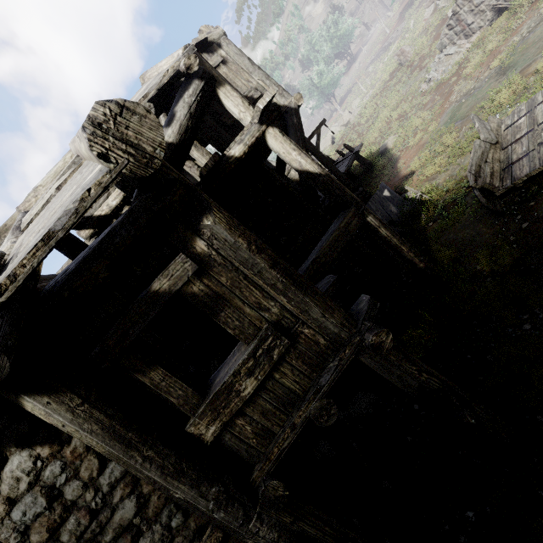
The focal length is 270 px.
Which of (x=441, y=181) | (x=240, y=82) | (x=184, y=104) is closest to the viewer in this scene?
(x=184, y=104)

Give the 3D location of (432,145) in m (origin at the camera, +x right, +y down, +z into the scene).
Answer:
(7.13, -5.59, 12.04)

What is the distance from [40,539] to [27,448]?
2.90 ft

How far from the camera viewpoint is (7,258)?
3555 mm

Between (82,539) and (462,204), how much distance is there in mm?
9607

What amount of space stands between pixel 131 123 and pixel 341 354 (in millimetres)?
2974

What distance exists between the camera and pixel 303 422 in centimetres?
301

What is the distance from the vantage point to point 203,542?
275cm

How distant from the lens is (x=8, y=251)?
3.78 metres

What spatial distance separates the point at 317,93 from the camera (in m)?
56.3

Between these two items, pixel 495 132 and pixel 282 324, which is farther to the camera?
pixel 495 132

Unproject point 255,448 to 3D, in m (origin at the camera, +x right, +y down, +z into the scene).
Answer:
(-0.18, 1.98, 3.04)

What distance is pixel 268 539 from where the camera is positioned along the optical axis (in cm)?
281

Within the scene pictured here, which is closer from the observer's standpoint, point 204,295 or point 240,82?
point 204,295

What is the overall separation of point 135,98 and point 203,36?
276 centimetres

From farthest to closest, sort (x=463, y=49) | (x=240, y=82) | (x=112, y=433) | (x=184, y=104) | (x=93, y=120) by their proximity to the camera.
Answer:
(x=463, y=49) → (x=240, y=82) → (x=184, y=104) → (x=112, y=433) → (x=93, y=120)

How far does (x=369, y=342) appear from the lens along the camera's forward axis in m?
3.02

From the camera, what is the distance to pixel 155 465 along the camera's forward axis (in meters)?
2.58

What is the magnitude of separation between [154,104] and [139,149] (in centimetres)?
605

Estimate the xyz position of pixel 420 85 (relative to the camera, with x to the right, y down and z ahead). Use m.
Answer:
(10.47, -13.10, 19.09)

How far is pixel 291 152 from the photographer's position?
219 inches

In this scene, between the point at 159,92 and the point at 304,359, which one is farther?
the point at 159,92

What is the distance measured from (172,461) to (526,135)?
8.55 meters
